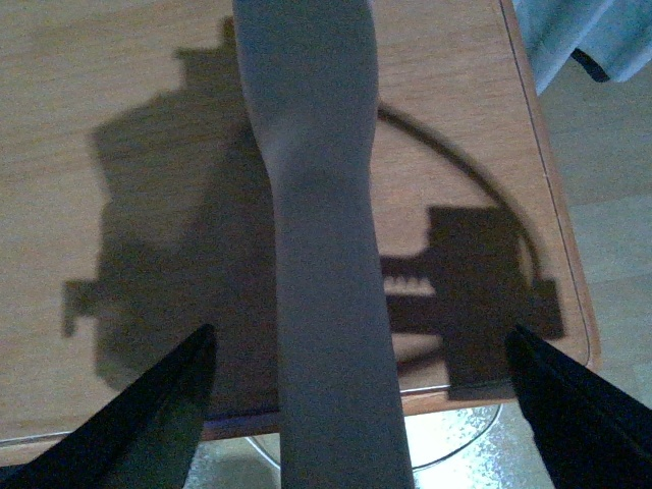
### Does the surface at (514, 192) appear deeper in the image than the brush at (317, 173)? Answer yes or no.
yes

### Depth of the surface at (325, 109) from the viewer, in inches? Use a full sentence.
The distance from the camera to the surface at (325, 109) is 3.9 inches.

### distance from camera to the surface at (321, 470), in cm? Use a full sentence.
The distance from the camera to the surface at (321, 470) is 7.6 centimetres.

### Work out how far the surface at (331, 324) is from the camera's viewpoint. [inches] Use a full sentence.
The depth of the surface at (331, 324) is 3.3 inches.

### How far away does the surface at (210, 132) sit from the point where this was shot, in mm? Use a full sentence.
Relative to the camera, the surface at (210, 132) sits at a depth of 163 millimetres.

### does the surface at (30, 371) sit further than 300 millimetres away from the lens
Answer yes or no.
no

